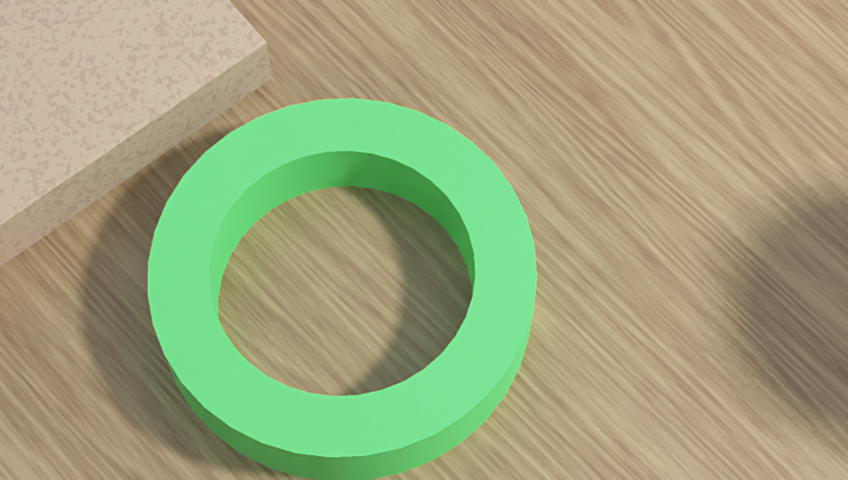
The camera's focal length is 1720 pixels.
Q: How far into the scene is the surface at (40, 213), counting from the camera? A rough figure will do.
A: about 51cm
Q: How far into the scene is the surface at (247, 149), counting from the camera? A rough figure will do.
A: about 51cm
Q: How far into the scene is the surface at (436, 129), counting from the camera? A rough figure will do.
A: about 51cm
Q: How far into the scene is the surface at (183, 378), counting from the camera? A rough figure will do.
A: about 48cm
Q: How far into the scene is the surface at (445, 458), counting from the camera? A rough figure will do.
A: about 49cm
Q: How far into the scene is the surface at (214, 261), counting from the camera? A rough figure will do.
A: about 50cm
Q: Less than 80cm between the lens and the surface at (367, 448)? Return a boolean.
A: true
